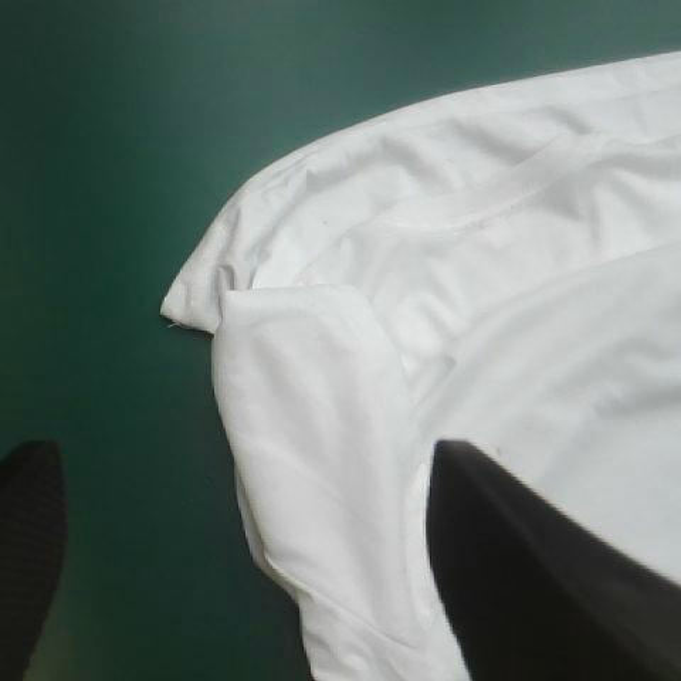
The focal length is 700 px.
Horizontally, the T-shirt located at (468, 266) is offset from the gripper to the right.
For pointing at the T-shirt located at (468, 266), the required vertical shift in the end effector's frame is down.
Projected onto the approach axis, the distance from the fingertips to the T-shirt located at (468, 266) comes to 0.297 m.
